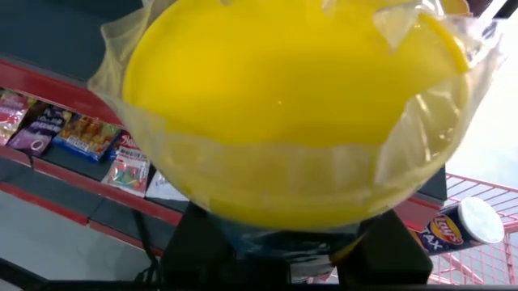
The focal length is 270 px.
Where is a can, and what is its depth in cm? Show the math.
Position in the image: (466, 226)
Edges: (452, 205), (461, 249)
Size in the image = √((461 − 452)² + (249 − 205)²) = 45 px
True size ≈ 7.0 cm
Depth = focal length × true size ÷ size in the image = 270 × 7.0 ÷ 45 = 42.0 cm
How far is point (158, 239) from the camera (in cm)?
101.1
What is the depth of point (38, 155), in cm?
74.1
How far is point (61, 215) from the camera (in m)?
1.107
